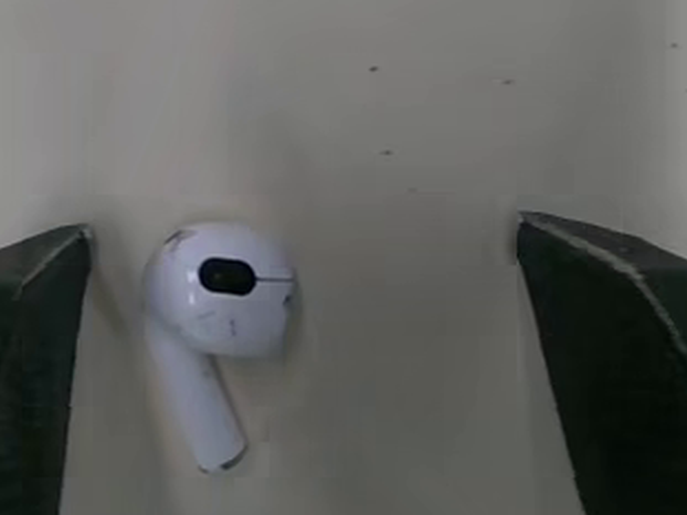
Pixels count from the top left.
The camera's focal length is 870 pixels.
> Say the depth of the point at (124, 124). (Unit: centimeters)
The camera is 9.9 centimeters from the point at (124, 124).
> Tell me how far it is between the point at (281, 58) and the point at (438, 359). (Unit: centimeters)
Roughly 4.2 centimeters.
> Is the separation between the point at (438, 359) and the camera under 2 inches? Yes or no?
no
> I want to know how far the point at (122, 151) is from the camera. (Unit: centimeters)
9.9 centimeters from the camera.
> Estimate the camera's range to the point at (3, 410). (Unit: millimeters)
Approximately 69 millimeters.
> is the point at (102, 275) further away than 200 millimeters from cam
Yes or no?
no
